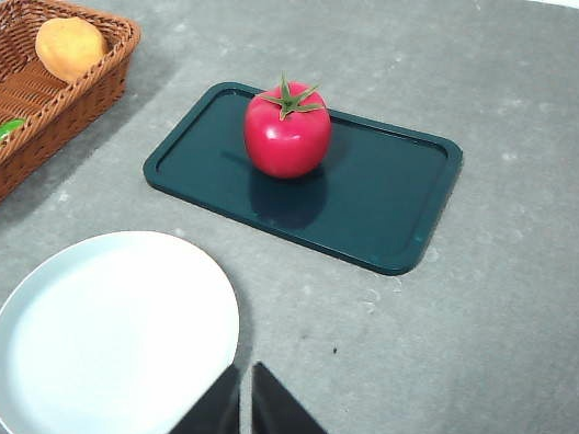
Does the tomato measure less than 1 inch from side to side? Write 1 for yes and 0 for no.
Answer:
0
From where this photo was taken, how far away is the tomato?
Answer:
15.9 inches
